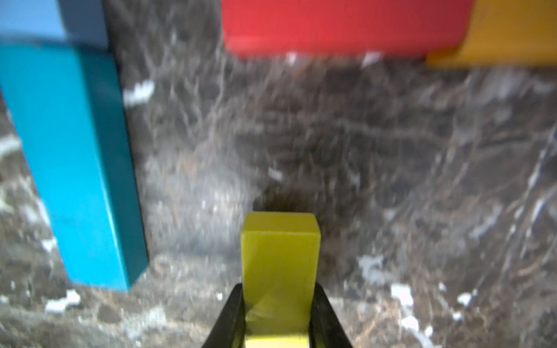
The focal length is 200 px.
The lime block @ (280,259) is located 3.4 cm from the end effector's fingertips.
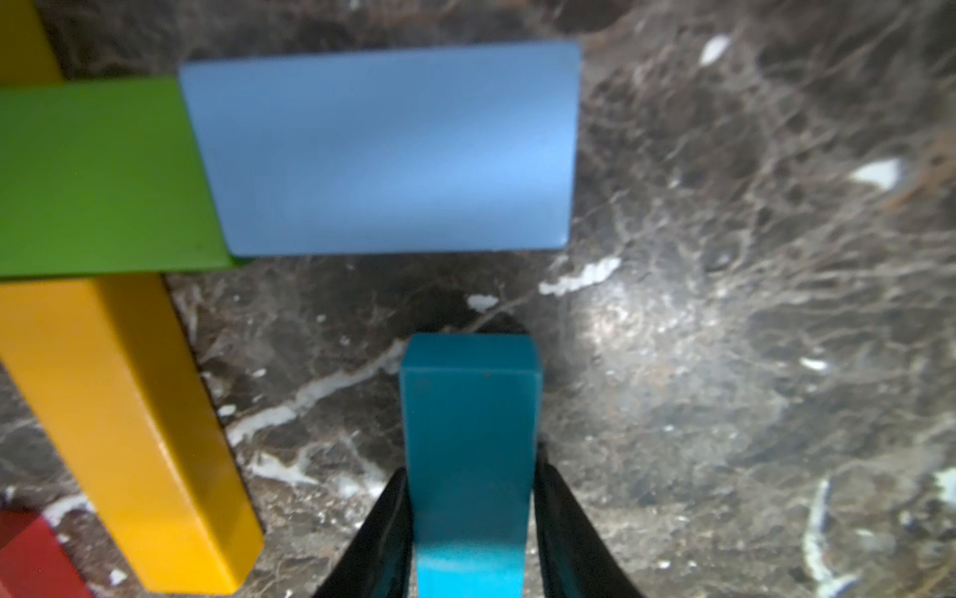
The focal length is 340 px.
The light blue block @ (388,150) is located 8.4 cm from the end effector's fingertips.
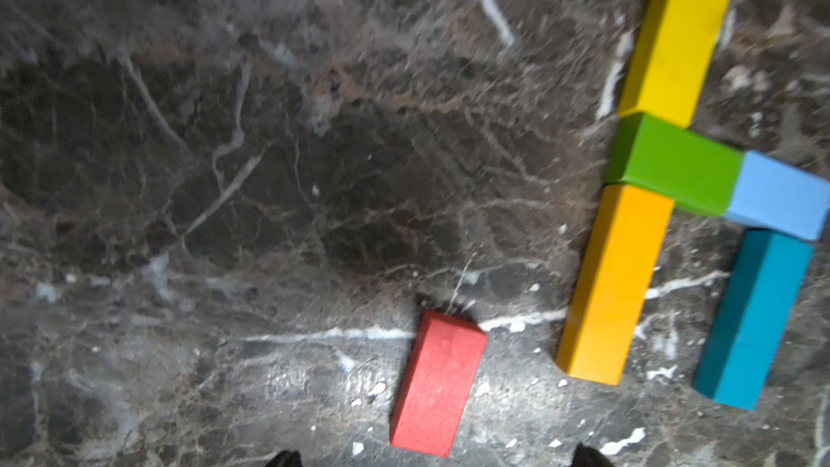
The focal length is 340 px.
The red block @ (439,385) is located 6.1 cm from the end effector's fingertips.
